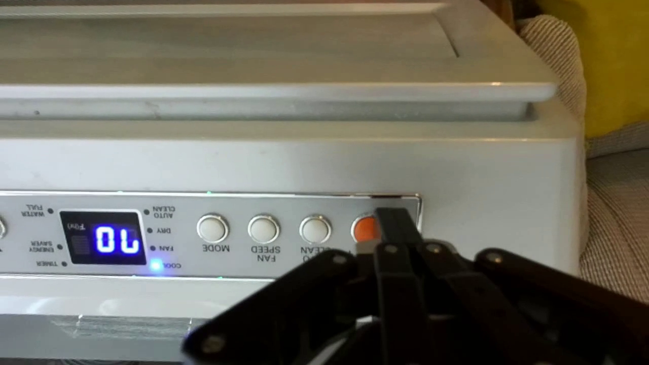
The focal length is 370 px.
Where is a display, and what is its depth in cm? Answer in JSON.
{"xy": [103, 238], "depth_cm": 19.1}
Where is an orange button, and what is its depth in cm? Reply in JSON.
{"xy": [364, 229], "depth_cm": 18.3}
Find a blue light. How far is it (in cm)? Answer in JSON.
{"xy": [156, 265], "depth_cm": 19.4}
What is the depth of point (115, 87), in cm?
17.5
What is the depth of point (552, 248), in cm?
18.5
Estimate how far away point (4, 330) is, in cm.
26.9
